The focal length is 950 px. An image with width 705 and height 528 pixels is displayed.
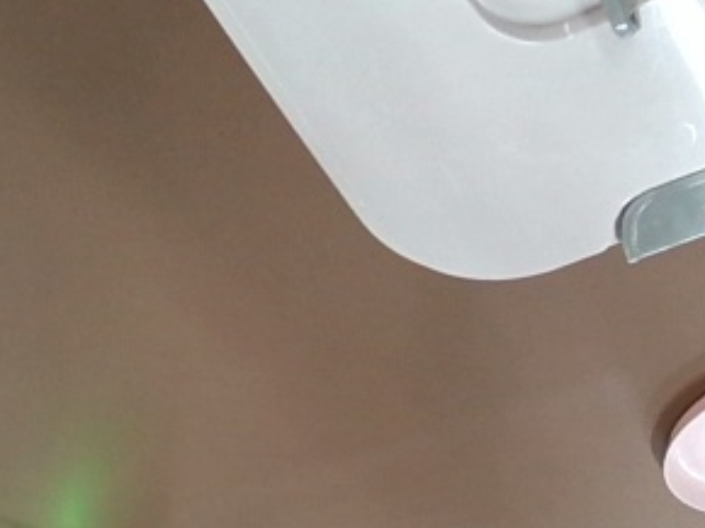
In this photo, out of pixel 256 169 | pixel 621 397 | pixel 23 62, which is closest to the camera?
pixel 23 62

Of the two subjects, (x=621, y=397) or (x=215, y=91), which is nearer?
(x=215, y=91)

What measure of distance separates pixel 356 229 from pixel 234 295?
93 mm

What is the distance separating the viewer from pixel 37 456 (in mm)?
712

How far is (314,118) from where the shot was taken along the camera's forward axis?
0.326 meters

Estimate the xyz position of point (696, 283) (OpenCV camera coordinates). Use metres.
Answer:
(0.223, 0.013, 0.597)

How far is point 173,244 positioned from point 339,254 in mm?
98

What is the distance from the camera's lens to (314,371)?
65.1 centimetres

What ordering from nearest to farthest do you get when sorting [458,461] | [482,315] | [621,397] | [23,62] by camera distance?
[23,62], [482,315], [621,397], [458,461]

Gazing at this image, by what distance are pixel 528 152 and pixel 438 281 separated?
0.862 ft

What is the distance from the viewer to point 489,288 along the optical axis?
59.8 cm

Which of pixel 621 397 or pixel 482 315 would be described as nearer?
pixel 482 315

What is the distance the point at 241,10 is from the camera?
29.9 centimetres

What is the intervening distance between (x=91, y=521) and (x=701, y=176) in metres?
0.604

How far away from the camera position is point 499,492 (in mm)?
760

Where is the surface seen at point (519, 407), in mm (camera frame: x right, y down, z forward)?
(123, 106, 683)

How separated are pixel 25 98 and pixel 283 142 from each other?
0.436 feet

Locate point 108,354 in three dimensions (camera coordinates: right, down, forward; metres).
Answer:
(-0.161, 0.060, 0.635)

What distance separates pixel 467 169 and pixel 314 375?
341 millimetres

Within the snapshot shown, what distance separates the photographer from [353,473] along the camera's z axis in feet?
2.415

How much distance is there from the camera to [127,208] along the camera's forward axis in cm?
54.9

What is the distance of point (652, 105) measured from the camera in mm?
321

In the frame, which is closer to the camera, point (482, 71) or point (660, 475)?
point (482, 71)
